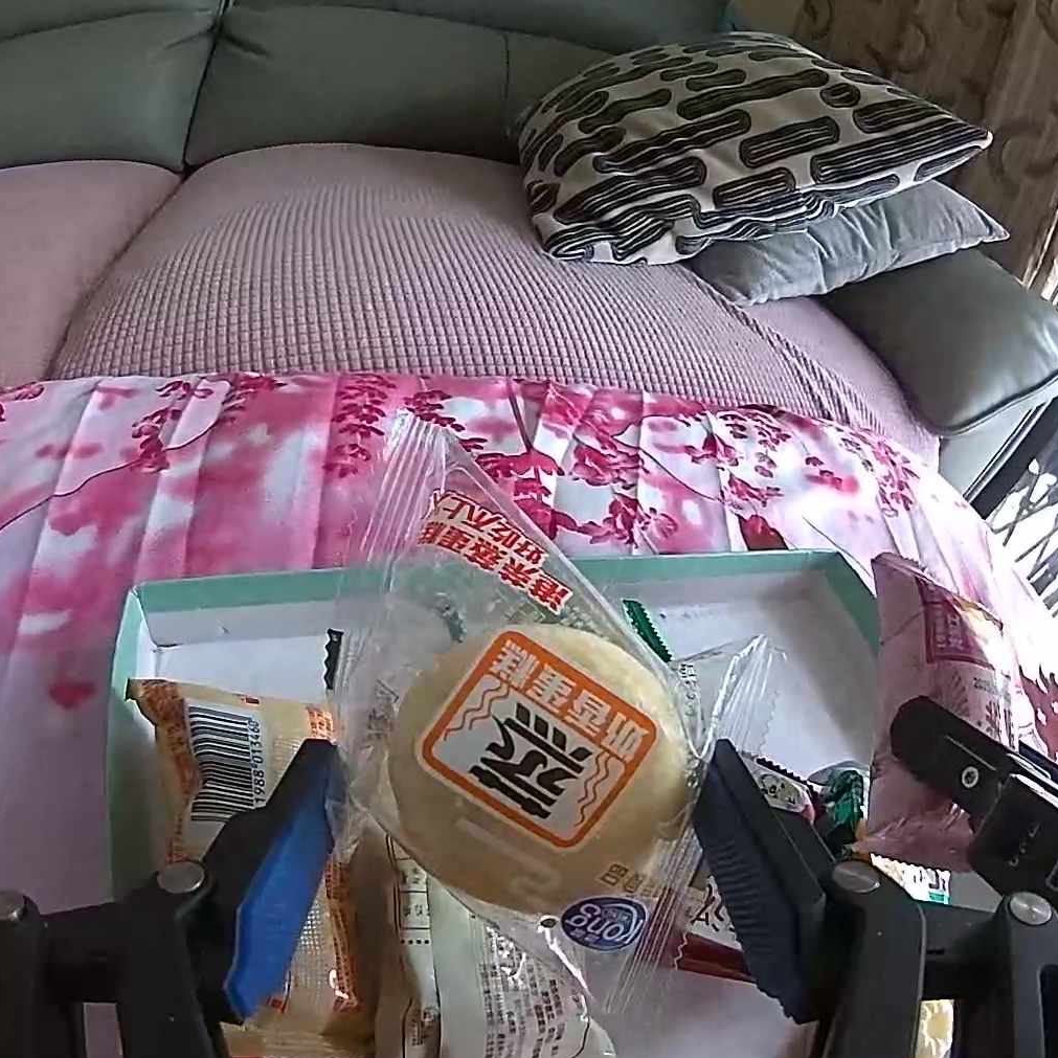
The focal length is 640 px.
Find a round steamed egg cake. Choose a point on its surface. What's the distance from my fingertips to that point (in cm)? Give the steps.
Where the fingertips would meet: at (513, 754), depth ≈ 13.1 cm
Round steamed egg cake: at (537, 751), depth ≈ 9.6 cm
Forward = object depth - fingertip depth = 9.6 - 13.1 = -3.5 cm
Right of the fingertips ≈ 0.4 cm
Down from the fingertips ≈ -1.0 cm
Total distance = √(forward² + right² + down²) = √((-3.5)² + 0.4² + (-1.0)²) = 3.7 cm
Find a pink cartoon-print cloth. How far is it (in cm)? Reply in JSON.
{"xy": [31, 553], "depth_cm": 19.6}
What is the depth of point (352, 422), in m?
0.283
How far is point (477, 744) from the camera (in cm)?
9.6
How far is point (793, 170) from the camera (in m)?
0.406
